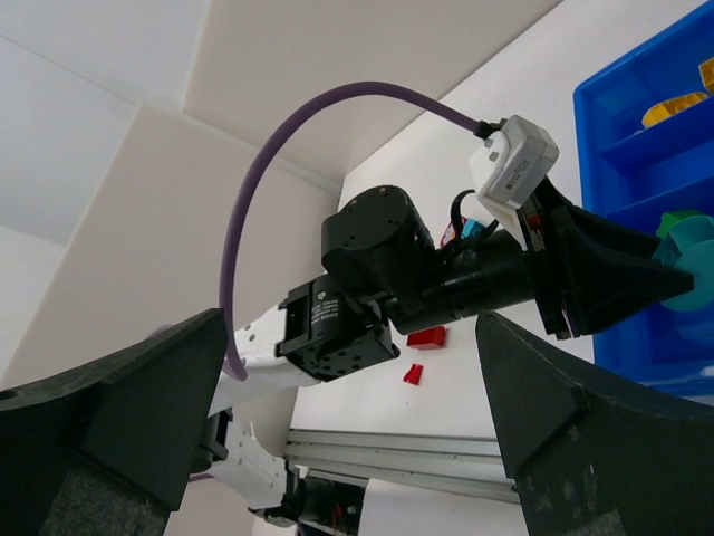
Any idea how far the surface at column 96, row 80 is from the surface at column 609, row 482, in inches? Around 56.0 in.
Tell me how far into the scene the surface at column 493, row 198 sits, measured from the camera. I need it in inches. 10.0 in from the camera.
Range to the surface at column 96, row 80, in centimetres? Its depth is about 115.2 cm.
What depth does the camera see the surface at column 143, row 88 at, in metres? Roughly 1.144 m from the viewpoint.
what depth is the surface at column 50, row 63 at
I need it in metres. Approximately 1.131 m.
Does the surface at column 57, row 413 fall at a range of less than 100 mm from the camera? yes
